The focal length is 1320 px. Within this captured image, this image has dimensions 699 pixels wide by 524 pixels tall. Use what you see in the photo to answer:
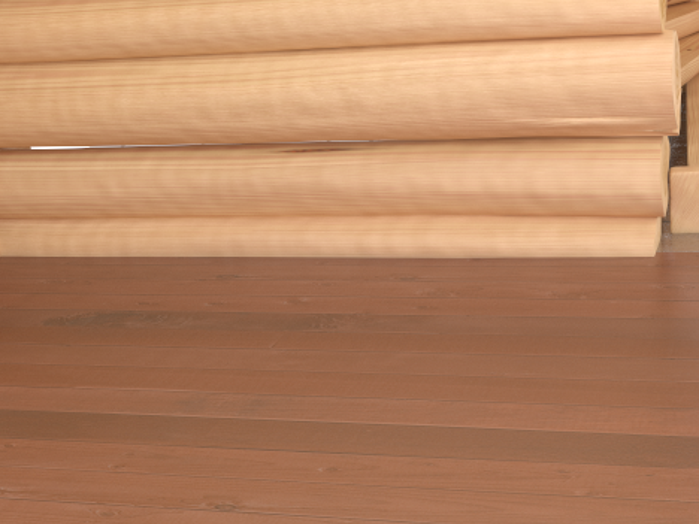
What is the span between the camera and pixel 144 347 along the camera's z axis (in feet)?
16.3

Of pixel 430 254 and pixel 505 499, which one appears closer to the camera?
pixel 505 499

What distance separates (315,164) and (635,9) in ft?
5.00

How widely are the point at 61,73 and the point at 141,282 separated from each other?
1.05 m

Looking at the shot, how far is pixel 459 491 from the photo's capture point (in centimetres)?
363

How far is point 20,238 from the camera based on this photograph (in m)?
6.31

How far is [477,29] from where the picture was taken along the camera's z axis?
17.6ft

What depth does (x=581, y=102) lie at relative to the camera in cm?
528

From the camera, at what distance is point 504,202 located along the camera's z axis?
5559mm

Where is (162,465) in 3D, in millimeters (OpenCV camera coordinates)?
(-564, 612, 3992)

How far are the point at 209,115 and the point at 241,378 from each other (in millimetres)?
1626

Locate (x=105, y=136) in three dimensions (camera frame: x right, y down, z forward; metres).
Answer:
(-1.09, -0.56, 6.04)

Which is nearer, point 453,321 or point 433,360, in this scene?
point 433,360

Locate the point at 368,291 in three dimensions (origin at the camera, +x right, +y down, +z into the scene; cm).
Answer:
(8, 12, 532)

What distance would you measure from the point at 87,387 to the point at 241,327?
2.23ft

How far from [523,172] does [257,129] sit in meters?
1.17

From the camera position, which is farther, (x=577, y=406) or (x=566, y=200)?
(x=566, y=200)

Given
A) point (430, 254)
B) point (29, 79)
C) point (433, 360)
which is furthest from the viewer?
point (29, 79)

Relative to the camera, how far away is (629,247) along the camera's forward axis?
213 inches

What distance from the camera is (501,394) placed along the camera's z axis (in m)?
4.23

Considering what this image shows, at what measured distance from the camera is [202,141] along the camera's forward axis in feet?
19.5

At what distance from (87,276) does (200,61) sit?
1.06m

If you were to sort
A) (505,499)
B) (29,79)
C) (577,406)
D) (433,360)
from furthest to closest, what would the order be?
(29,79) > (433,360) > (577,406) > (505,499)
